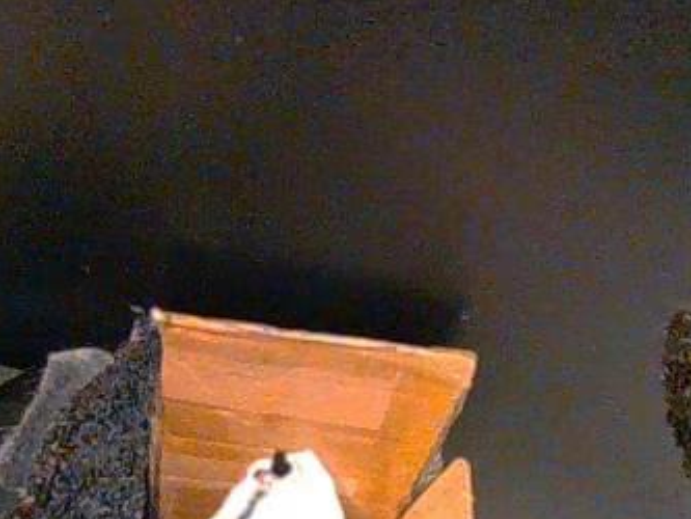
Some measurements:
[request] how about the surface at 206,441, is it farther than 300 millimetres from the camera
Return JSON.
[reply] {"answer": true}
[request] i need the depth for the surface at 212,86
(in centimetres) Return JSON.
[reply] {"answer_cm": 29}
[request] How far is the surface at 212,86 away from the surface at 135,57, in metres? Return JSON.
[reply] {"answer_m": 0.03}
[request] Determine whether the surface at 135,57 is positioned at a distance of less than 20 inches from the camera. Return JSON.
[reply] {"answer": true}
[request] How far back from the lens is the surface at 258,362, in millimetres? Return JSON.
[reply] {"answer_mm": 372}
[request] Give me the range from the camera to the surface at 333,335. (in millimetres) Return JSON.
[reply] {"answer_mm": 399}
